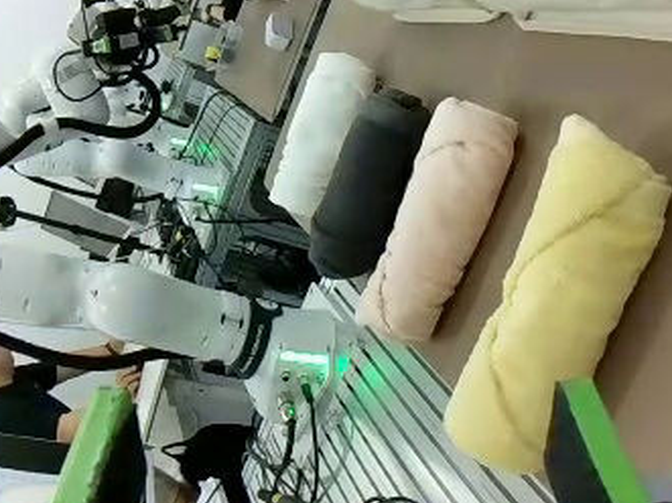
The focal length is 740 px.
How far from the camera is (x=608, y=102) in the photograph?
1.723ft

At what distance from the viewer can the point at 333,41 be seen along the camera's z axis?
3.775ft

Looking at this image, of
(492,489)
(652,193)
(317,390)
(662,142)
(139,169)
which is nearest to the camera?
(652,193)

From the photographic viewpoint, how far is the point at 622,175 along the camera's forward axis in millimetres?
414

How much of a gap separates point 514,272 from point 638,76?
0.593ft

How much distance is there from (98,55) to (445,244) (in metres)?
0.792

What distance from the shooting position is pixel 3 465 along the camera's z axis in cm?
131.1

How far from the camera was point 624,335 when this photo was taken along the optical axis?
453mm

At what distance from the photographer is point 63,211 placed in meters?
3.280

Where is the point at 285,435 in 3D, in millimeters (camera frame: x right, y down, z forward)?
(-81, 292, 1148)

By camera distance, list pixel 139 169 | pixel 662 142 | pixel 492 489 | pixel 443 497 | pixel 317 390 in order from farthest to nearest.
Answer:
1. pixel 139 169
2. pixel 317 390
3. pixel 443 497
4. pixel 492 489
5. pixel 662 142

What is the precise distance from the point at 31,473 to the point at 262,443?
47.6 centimetres

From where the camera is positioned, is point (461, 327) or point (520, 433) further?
point (461, 327)

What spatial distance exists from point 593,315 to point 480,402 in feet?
0.299

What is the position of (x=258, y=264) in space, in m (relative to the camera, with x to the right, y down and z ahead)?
(-0.281, 0.049, 2.681)

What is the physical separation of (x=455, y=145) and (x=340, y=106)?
0.354 m

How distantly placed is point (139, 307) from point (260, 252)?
5.395 feet

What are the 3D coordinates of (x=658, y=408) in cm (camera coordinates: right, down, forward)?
(19.3, 9.7, 41.0)

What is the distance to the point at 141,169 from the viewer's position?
2288 millimetres

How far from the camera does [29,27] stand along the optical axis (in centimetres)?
426.8

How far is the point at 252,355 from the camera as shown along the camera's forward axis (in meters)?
1.115

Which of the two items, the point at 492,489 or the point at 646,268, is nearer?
the point at 646,268

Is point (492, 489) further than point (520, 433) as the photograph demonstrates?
Yes
